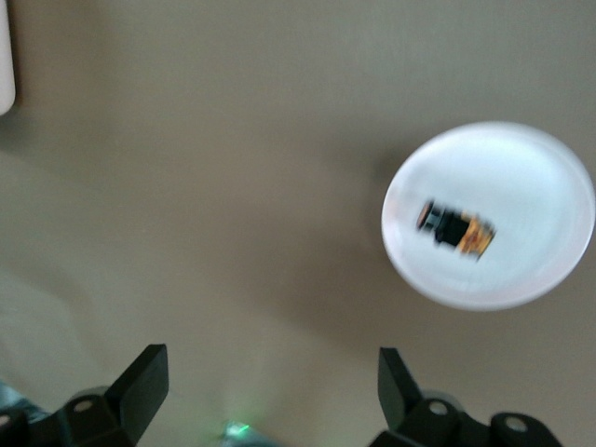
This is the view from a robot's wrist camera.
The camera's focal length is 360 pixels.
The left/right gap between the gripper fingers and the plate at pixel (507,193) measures 20.9 cm right.
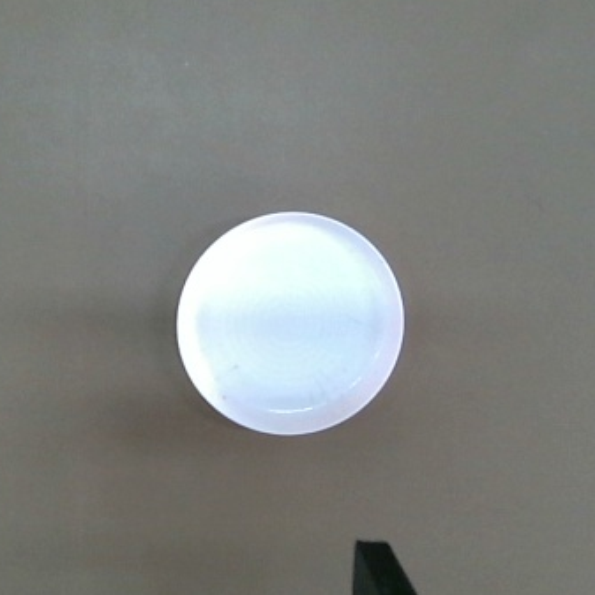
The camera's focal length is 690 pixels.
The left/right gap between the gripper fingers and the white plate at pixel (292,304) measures 8.8 cm right.
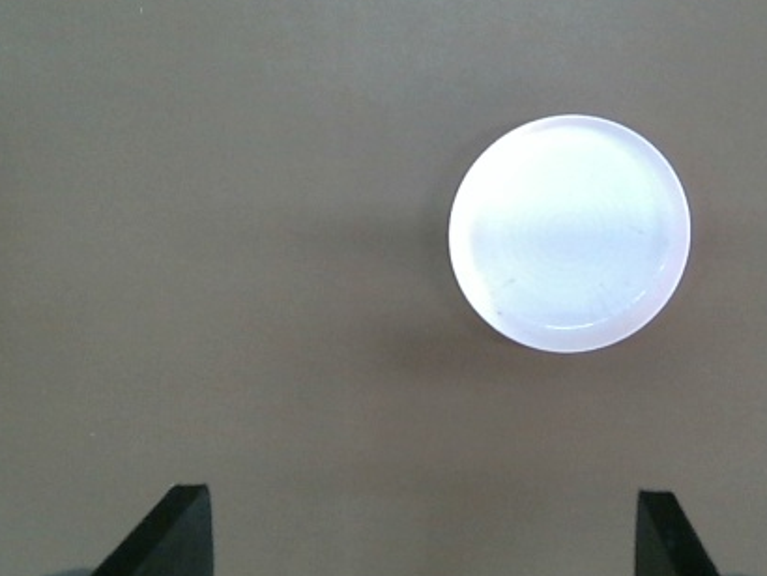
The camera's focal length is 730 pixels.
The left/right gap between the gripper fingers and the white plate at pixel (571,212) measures 8.7 cm right.
